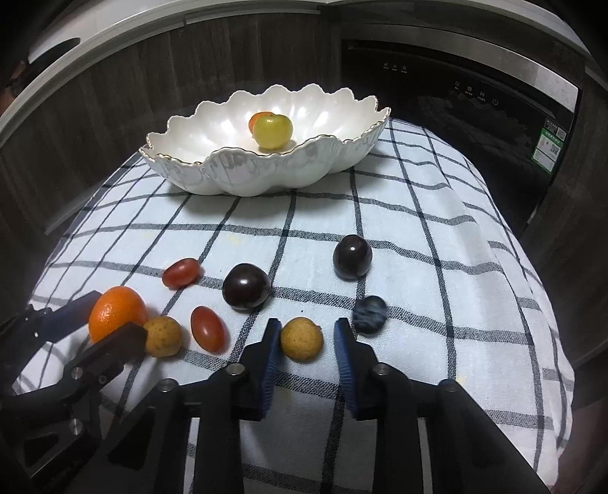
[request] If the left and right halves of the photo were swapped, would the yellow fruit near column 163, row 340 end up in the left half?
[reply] no
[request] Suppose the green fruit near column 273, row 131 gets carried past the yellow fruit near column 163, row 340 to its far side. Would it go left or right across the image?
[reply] left
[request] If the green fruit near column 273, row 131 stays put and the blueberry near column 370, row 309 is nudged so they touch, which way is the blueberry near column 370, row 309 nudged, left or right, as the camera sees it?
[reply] left
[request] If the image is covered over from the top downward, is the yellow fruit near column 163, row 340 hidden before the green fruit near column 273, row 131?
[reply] no
